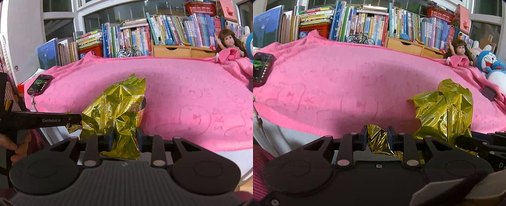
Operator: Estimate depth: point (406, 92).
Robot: approx. 9.9 inches
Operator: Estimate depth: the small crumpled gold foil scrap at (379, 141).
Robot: approx. 5.5 inches
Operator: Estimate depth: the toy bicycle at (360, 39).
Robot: approx. 26.9 inches
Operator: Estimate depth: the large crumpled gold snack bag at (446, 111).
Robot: approx. 5.6 inches
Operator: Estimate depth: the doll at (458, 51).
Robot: approx. 23.5 inches
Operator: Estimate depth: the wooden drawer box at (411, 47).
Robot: approx. 27.7 inches
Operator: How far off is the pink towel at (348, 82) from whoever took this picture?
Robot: approx. 9.6 inches
